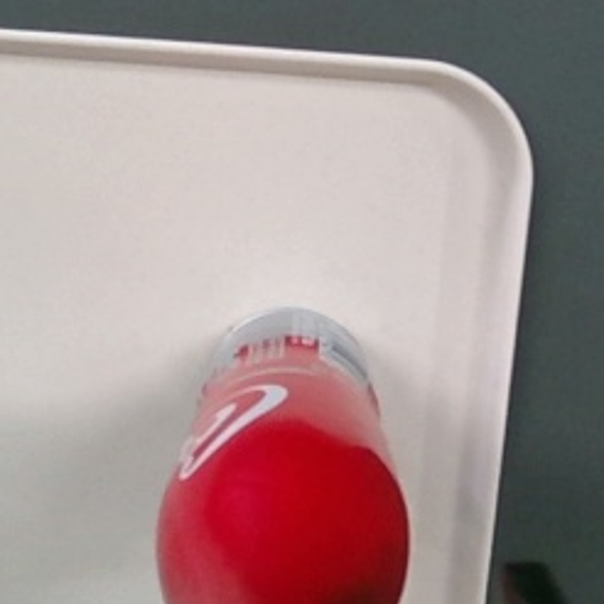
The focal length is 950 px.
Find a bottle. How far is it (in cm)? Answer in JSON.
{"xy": [283, 509], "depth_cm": 16.2}
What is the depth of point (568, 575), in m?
0.309
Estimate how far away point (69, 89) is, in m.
0.283
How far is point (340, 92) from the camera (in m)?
0.285
